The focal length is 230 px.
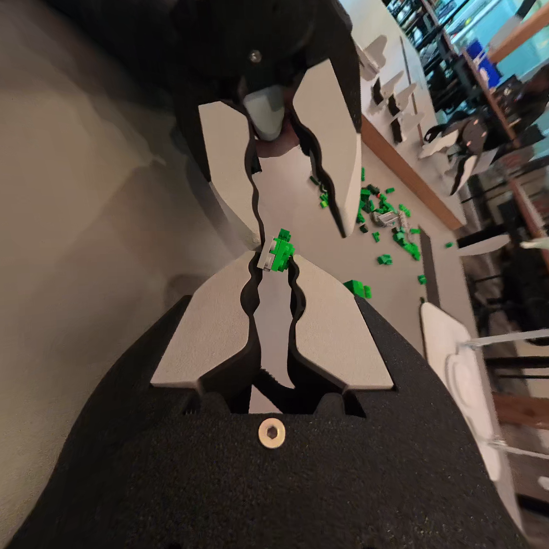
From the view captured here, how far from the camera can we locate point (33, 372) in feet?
0.38

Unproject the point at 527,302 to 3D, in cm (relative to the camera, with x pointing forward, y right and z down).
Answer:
(125.0, 137.4, 15.4)

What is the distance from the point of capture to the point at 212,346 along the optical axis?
0.07m

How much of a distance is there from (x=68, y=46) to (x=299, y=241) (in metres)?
0.25

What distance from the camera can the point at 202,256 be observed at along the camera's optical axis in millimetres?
190

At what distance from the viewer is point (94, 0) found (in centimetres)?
17.1

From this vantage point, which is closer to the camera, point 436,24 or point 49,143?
point 49,143

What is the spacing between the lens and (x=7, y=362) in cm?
11.3

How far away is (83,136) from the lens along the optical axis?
0.17m

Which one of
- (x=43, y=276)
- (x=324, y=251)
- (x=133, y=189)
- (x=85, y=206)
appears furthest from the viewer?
(x=324, y=251)

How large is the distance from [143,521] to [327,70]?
0.18 metres

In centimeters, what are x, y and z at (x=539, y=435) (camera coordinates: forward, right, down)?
(235.8, 271.8, 165.2)

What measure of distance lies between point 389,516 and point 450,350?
0.43 metres

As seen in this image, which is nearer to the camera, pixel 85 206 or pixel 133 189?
pixel 85 206

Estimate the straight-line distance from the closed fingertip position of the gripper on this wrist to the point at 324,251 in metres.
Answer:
0.15

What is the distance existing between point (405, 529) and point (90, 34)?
0.34 m

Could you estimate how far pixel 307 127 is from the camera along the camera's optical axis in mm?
126

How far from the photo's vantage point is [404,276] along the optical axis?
376mm

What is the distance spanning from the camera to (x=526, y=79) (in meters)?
4.12

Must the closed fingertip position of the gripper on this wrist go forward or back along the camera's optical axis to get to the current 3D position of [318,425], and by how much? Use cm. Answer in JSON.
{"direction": "back", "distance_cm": 9.2}

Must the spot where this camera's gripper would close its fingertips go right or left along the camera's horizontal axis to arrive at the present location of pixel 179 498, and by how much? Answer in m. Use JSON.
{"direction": "left", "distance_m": 0.017}

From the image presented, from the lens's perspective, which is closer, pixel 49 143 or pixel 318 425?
pixel 318 425

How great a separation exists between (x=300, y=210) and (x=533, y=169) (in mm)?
3808

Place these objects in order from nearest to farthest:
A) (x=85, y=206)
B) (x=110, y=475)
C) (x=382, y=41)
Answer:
1. (x=110, y=475)
2. (x=85, y=206)
3. (x=382, y=41)

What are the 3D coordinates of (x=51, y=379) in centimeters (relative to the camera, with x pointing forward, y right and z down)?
(12.0, -11.6, 5.5)

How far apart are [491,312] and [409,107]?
218.4 cm

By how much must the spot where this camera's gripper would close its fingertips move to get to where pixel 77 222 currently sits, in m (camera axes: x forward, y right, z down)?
(0.005, -0.127, -0.024)
